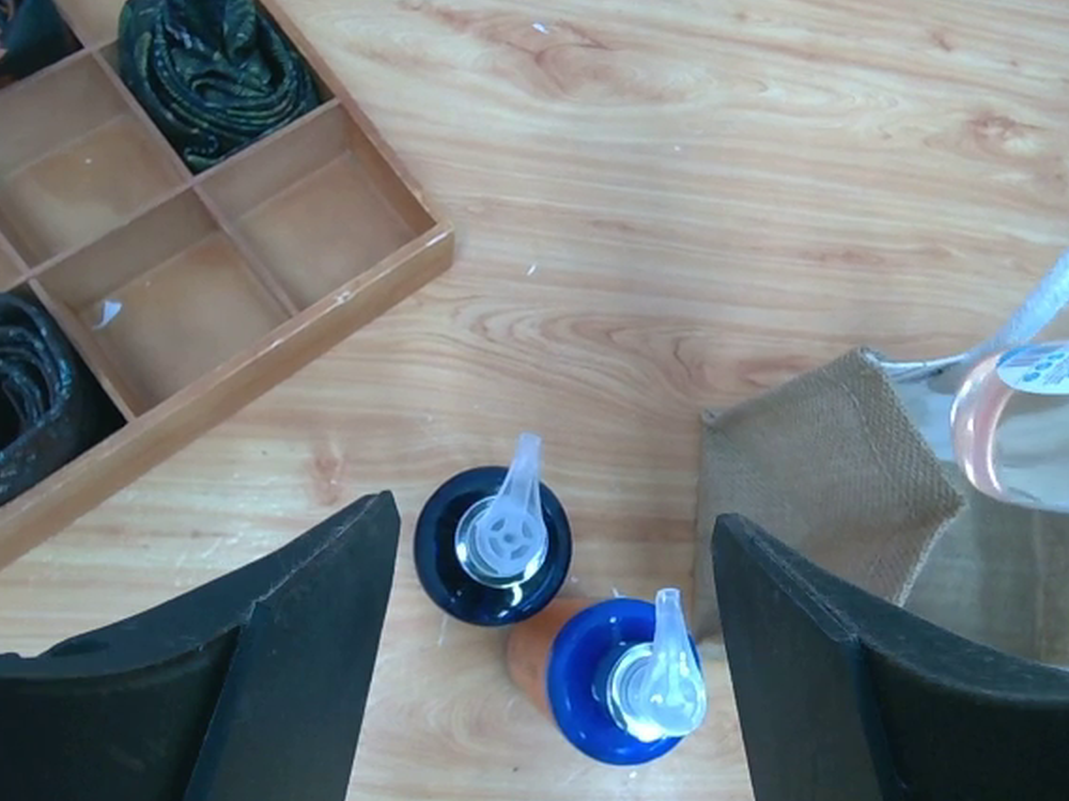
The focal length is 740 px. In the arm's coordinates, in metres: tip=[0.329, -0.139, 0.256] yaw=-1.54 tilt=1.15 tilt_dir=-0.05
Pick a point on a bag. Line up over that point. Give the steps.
Bag: pixel (827, 502)
Spot straight below the gripper: (514, 556)
Offset right in the image ~ 0.143 m
Offset up in the image ~ 0.036 m
Image right, in the arm's axes = (cos(yaw), sin(yaw)) = (cos(-1.54), sin(-1.54)) = (0.031, -1.000)
Image up, in the arm's axes = (-sin(yaw), cos(yaw)) = (1.000, 0.031)
Move = offset right * image right + offset up * image up = 0.143 * (0.031, -1.000) + 0.036 * (1.000, 0.031) = (0.040, -0.142) m
New position = tip + move = (0.329, -0.139) + (0.040, -0.142) = (0.369, -0.281) m
Distance to move = sqrt(0.040**2 + (-0.142)**2) = 0.148 m
Lined up before the move (within 0.02 m)? 0.148 >= 0.02, so no
